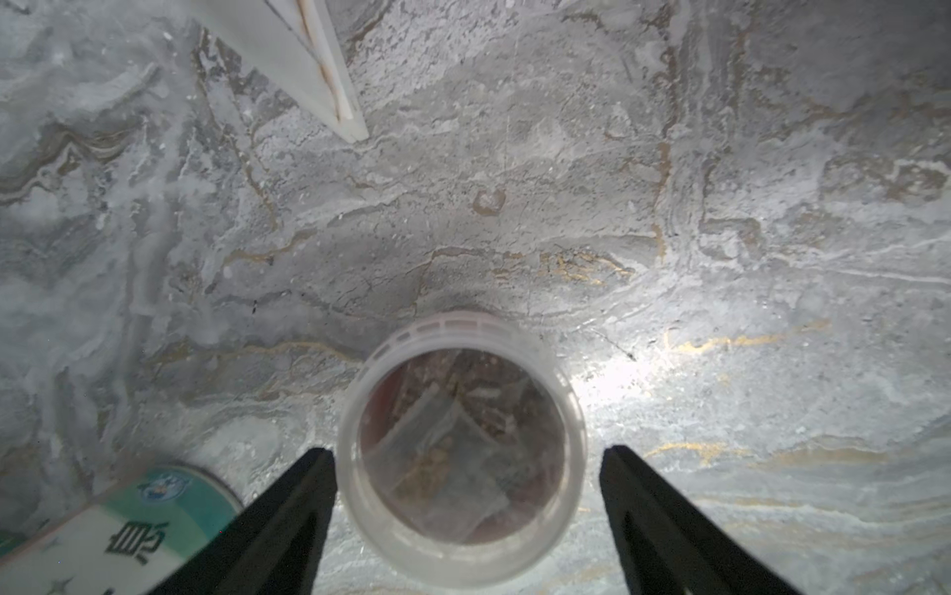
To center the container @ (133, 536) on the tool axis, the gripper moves 0.126 metres to the left and 0.050 metres down.
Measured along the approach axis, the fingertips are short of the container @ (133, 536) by 0.009 metres.
